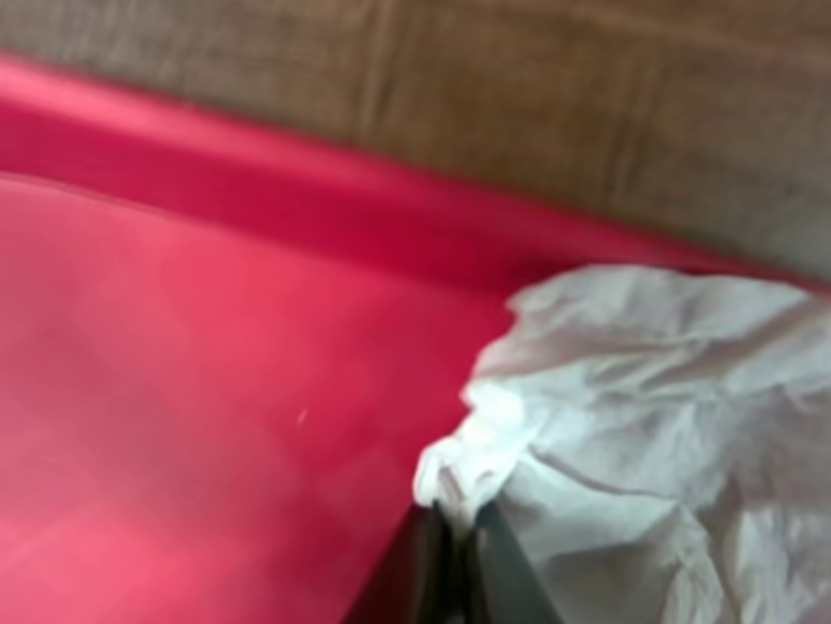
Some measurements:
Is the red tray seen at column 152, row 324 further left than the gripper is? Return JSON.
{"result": true}
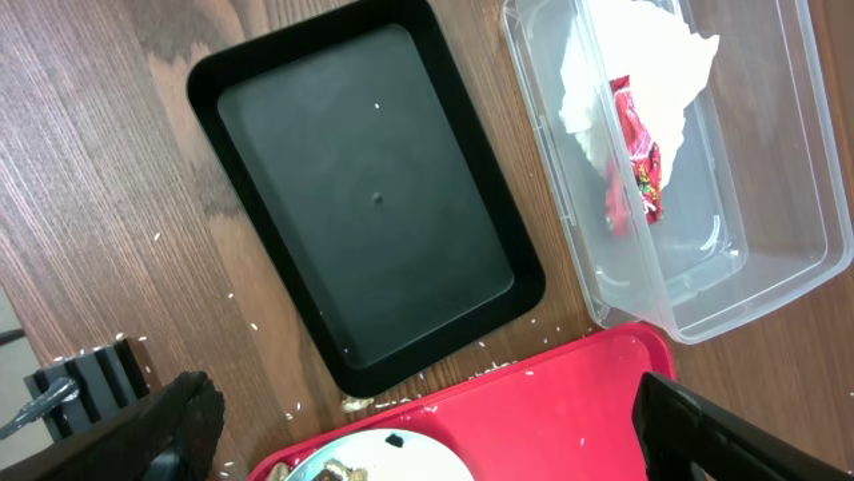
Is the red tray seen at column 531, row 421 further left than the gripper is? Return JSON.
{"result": false}
